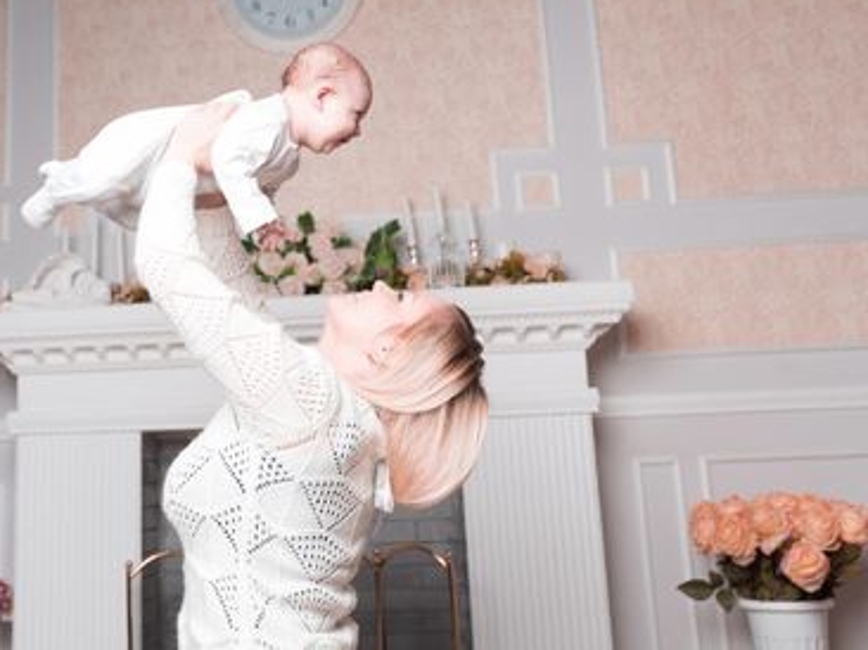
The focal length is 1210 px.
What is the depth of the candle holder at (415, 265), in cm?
362.2
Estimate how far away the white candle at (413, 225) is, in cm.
391.4
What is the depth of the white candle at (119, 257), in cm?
398.6
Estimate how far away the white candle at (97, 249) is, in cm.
401.2
